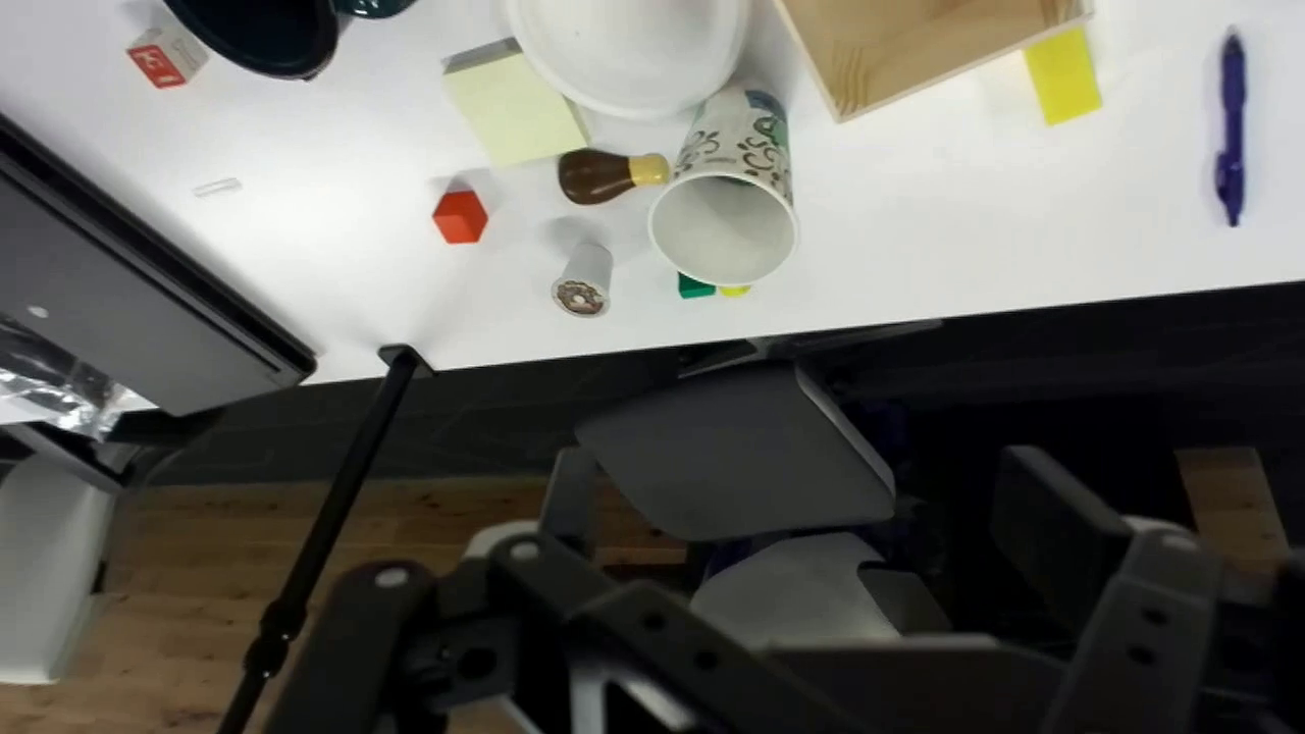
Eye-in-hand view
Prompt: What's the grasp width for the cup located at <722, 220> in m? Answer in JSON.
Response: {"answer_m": 0.078}

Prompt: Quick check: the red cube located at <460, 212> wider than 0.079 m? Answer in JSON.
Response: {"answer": false}

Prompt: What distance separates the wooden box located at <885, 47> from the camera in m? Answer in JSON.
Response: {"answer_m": 0.419}

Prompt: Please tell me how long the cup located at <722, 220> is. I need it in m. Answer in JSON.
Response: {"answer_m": 0.121}

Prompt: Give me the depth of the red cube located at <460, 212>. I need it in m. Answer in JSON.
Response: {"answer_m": 0.586}

